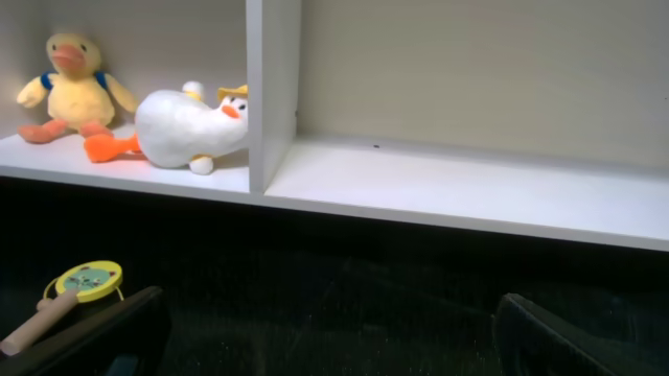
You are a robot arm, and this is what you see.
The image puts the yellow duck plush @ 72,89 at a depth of 0.378 m.
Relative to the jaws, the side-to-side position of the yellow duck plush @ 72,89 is 0.312 m to the left.
